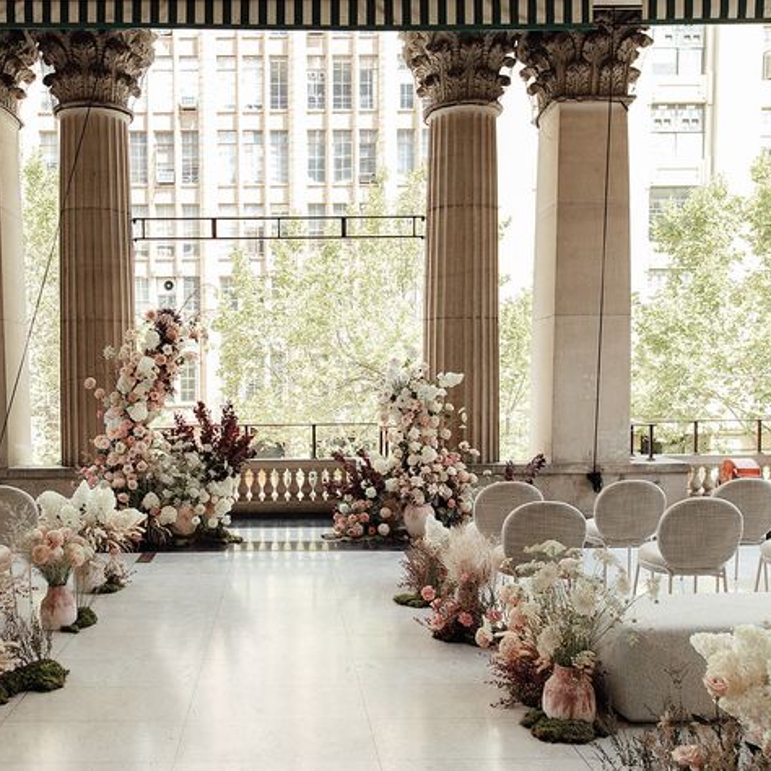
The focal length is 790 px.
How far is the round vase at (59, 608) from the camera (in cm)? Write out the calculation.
Edge pixels: (59, 584), (59, 631)
Physical span ~ 35.1 cm
Span in the image = 631 - 584 = 47 px
Distance from the camera = focal length * physical span / span in the image = 790 * 35.1 / 47 = 590.0 cm
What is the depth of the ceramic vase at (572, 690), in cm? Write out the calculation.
Edge pixels: (569, 667), (569, 721)
Physical span ~ 28.7 cm
Span in the image = 721 - 667 = 54 px
Distance from the camera = focal length * physical span / span in the image = 790 * 28.7 / 54 = 419.9 cm
